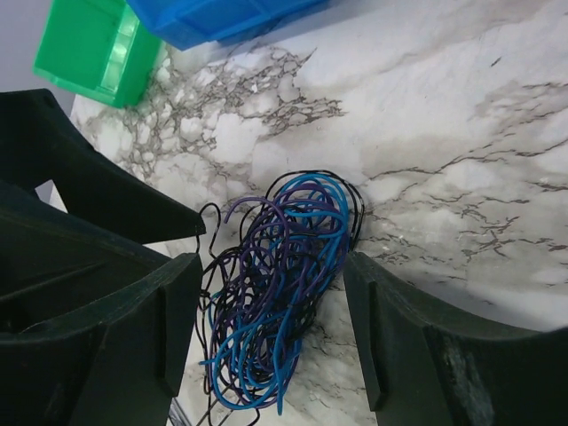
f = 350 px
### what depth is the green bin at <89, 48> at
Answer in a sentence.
The estimated depth of the green bin at <89, 48> from the camera is 47.5 cm.

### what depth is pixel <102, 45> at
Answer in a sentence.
The estimated depth of pixel <102, 45> from the camera is 48.4 cm.

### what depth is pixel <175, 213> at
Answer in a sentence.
The estimated depth of pixel <175, 213> from the camera is 21.2 cm.

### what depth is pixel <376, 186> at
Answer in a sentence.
The estimated depth of pixel <376, 186> from the camera is 18.7 cm.

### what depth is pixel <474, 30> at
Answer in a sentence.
The estimated depth of pixel <474, 30> from the camera is 16.6 cm.

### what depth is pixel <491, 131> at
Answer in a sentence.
The estimated depth of pixel <491, 131> from the camera is 15.4 cm.

